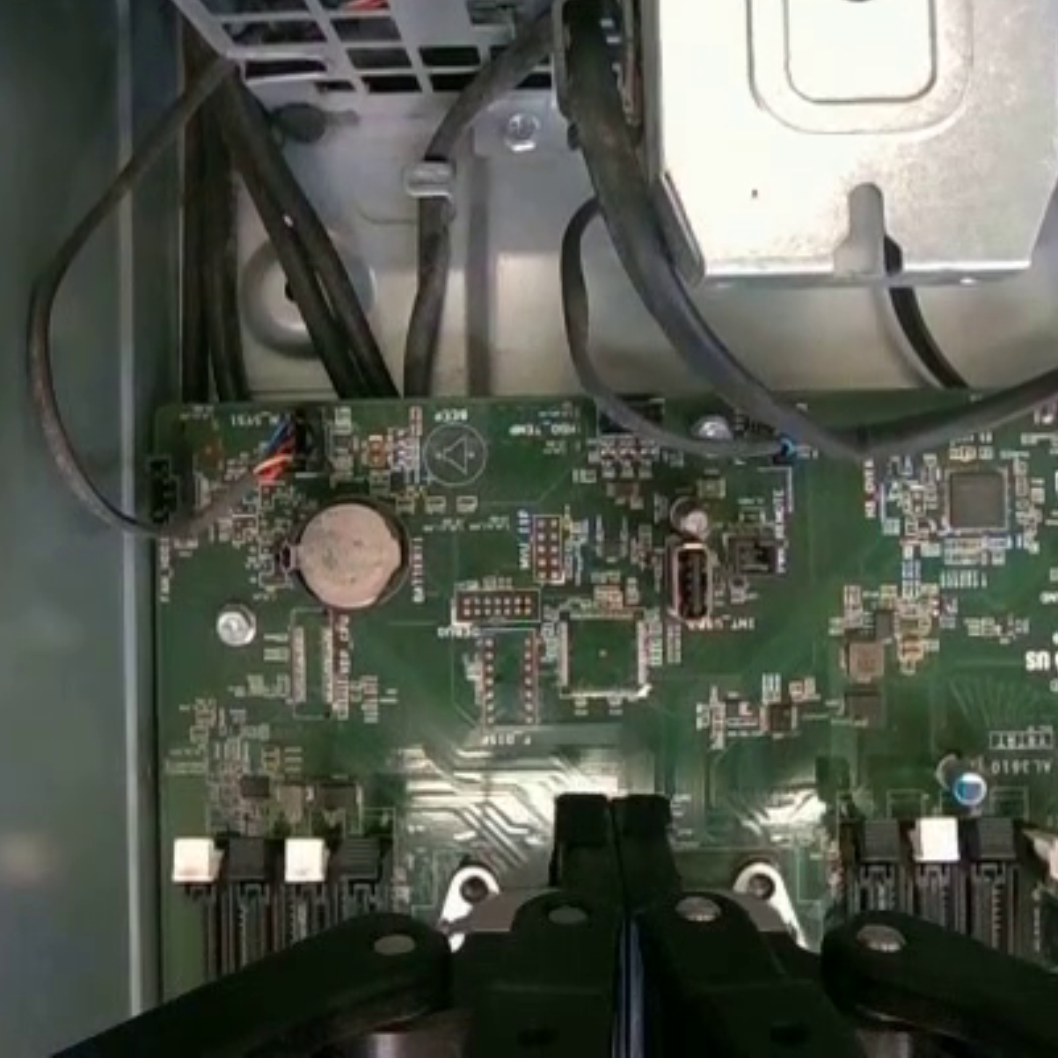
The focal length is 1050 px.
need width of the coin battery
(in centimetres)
2.1 centimetres
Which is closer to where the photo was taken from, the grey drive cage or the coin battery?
The grey drive cage
